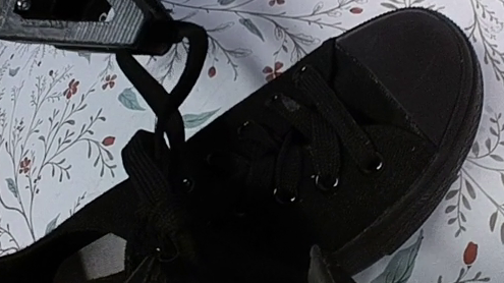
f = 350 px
**If this photo were printed on thin paper and viewed from the front, which side would the shoe located at (340, 155) be on, left or right?**
Right

**For a person standing where the camera is and facing the same way, which hand, right or left, is nearer to the shoe located at (340, 155)?**
Right

